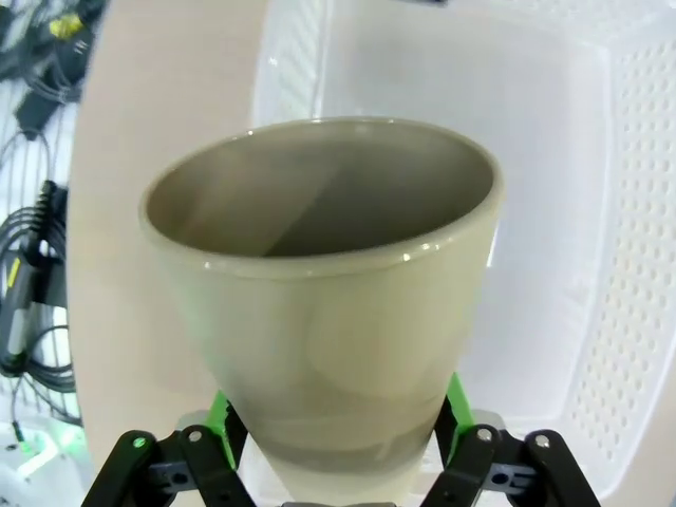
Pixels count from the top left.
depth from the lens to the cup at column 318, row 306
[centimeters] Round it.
About 6cm.
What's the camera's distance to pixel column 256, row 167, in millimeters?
Depth: 110mm.
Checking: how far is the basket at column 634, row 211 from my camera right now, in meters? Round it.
0.18m.
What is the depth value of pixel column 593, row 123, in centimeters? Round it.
20cm.
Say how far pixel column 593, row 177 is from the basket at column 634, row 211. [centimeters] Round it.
I get 4cm.
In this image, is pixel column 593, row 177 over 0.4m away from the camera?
No
